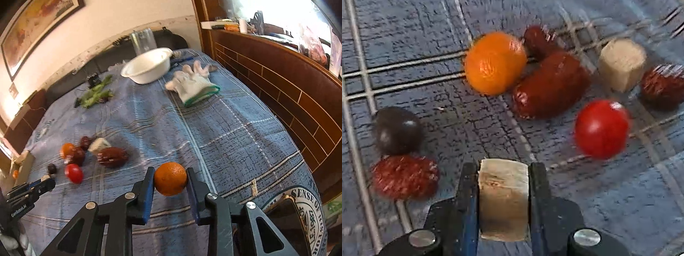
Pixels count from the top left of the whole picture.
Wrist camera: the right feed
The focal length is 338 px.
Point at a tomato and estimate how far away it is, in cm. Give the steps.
Location: (602, 128)
Edges: (595, 159), (608, 99)
Apparent size = sqrt((608 - 595)^2 + (159 - 99)^2) = 61 px
Physical size ≈ 3.1 cm
Depth = focal length * physical size / apparent size = 338 * 3.1 / 61 = 17.2 cm
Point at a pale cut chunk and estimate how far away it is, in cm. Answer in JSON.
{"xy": [503, 201], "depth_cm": 9.9}
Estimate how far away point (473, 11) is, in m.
0.220
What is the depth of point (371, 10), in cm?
19.9
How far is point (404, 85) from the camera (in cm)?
18.2
